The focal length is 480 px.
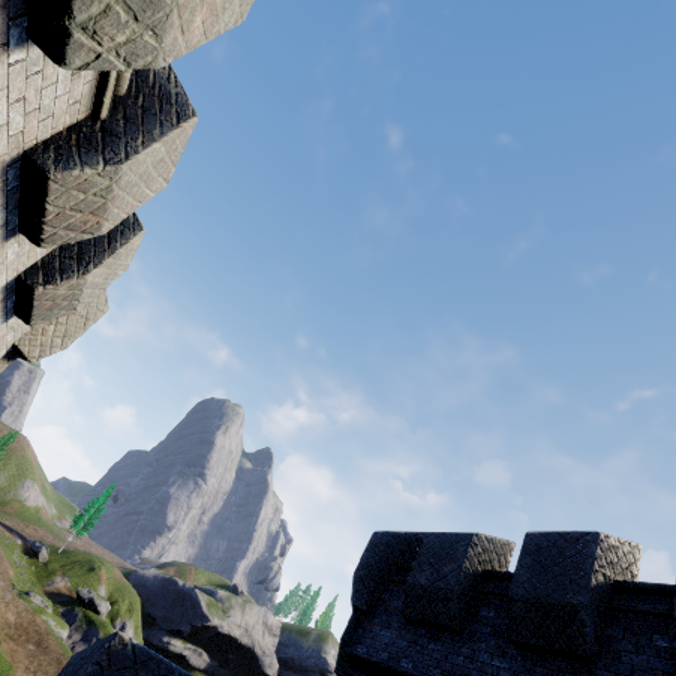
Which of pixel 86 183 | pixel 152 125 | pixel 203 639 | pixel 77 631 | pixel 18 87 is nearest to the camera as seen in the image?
pixel 18 87

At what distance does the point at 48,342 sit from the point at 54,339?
12cm

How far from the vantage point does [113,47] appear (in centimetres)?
344

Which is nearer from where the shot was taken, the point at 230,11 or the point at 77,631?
the point at 230,11

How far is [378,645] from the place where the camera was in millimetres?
9409

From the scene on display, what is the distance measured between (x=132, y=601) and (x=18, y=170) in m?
72.9

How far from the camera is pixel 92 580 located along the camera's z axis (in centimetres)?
5871

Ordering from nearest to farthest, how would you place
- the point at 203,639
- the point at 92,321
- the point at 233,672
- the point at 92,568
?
the point at 92,321 → the point at 92,568 → the point at 203,639 → the point at 233,672

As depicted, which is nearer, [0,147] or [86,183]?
[0,147]

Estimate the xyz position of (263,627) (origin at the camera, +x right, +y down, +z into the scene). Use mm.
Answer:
(-12019, 47201, 74418)

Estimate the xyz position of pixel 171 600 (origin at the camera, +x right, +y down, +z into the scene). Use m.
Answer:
(-24.21, 38.66, 67.95)

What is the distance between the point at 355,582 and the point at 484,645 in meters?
3.75

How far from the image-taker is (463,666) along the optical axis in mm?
7636

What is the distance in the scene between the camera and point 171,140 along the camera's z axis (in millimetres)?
5283

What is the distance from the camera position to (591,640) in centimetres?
622

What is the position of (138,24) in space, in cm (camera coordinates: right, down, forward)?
(-129, -203, 338)

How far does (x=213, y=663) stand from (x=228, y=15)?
8479 centimetres

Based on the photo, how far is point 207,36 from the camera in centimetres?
412

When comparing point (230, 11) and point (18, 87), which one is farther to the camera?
point (230, 11)

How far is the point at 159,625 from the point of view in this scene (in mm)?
64304

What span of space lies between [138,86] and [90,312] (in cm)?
558

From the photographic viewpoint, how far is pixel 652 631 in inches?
236

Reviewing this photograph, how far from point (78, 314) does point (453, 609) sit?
29.1 ft
